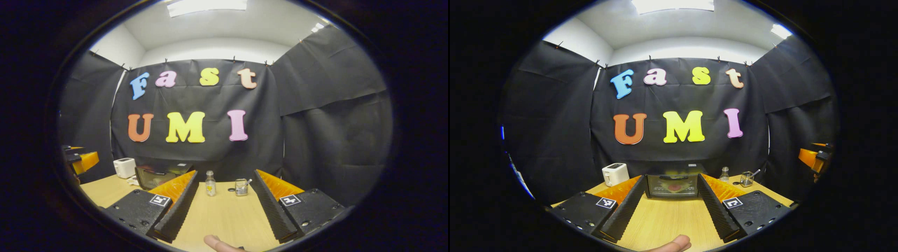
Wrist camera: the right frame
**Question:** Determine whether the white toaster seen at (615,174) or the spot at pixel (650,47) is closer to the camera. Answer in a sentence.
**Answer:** The white toaster seen at (615,174) is nearer.

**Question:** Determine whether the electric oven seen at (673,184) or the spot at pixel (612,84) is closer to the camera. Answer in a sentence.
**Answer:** The electric oven seen at (673,184) is nearer.

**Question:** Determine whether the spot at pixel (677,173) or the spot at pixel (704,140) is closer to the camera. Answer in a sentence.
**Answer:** The spot at pixel (677,173) is nearer.

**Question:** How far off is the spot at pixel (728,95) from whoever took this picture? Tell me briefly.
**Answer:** 39.6 inches.

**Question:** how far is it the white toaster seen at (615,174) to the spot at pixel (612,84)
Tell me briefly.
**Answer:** 40.3 inches or so.

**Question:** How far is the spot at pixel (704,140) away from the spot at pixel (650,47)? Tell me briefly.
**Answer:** About 62.6 inches, straight-line.

